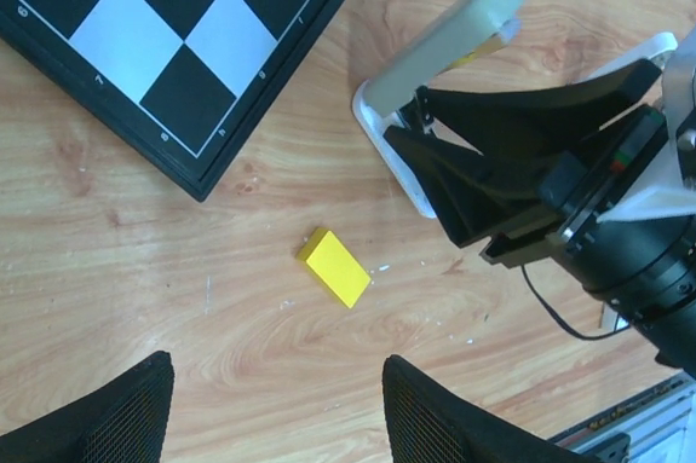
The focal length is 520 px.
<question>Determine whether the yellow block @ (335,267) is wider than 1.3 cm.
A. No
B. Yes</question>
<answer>B</answer>
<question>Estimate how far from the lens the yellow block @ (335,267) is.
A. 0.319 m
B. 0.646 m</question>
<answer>A</answer>
